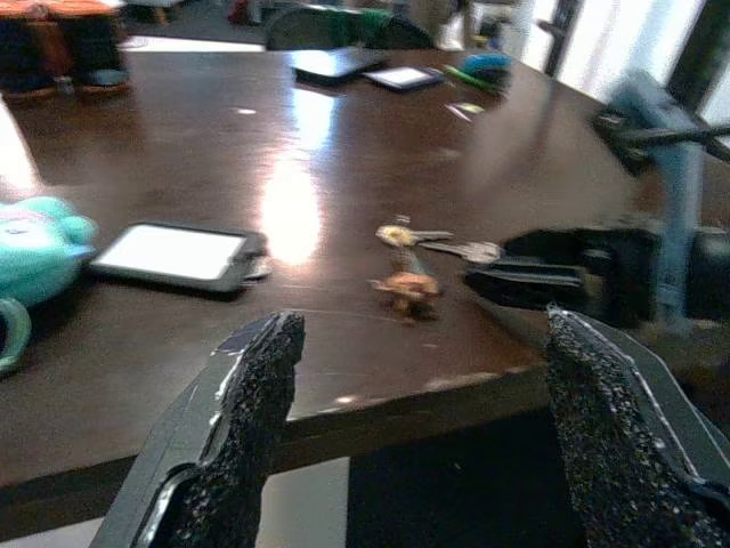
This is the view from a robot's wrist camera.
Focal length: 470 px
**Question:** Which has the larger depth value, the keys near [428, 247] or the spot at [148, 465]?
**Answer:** keys near [428, 247]

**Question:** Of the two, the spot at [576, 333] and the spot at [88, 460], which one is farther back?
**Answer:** spot at [88, 460]

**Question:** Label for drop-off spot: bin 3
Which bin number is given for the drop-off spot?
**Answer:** Bin 3

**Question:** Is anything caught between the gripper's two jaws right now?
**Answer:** No, nothing

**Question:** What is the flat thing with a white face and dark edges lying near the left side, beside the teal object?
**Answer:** It looks like a card or badge holder with a dark frame and a blank white face.

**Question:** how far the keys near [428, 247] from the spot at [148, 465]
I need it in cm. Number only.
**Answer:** 30.0

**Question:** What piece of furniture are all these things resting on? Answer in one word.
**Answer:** Table

